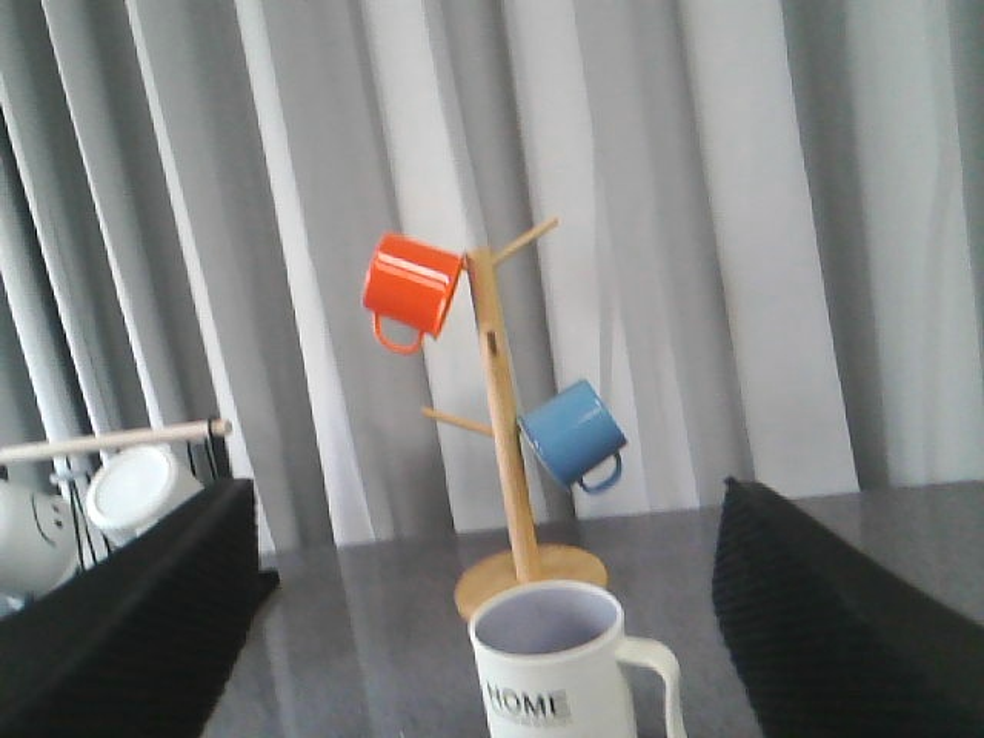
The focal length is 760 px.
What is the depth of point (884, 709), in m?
0.072
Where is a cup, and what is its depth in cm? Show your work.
Pixel: (572, 431)
Endpoints: (544, 465), (614, 420)
Size in pixels = sqrt((614 - 544)^2 + (465 - 420)^2) = 83 px
Real size: about 6.9 cm
Distance from the camera = focal length * real size / size in pixels = 760 * 6.9 / 83 = 63.2 cm
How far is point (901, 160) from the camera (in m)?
0.710
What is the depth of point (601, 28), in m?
0.720
